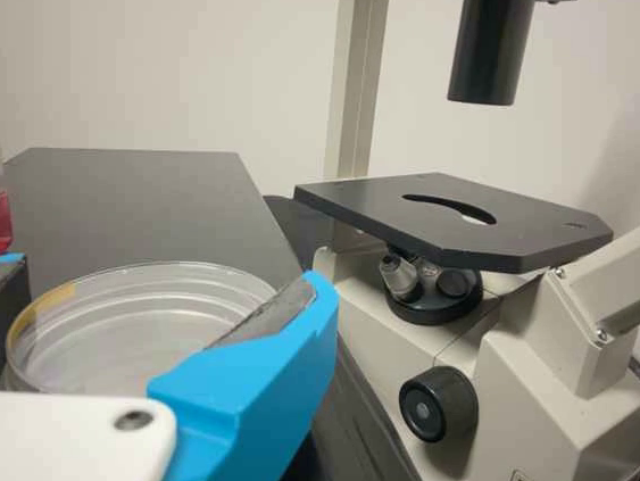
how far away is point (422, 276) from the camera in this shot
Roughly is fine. approximately 37 cm
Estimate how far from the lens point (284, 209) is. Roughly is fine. approximately 83 cm
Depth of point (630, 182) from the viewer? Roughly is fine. approximately 46 cm
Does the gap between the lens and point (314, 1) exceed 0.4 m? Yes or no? yes
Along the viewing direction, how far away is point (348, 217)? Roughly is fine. approximately 34 cm
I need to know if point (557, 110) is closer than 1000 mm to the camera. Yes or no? yes
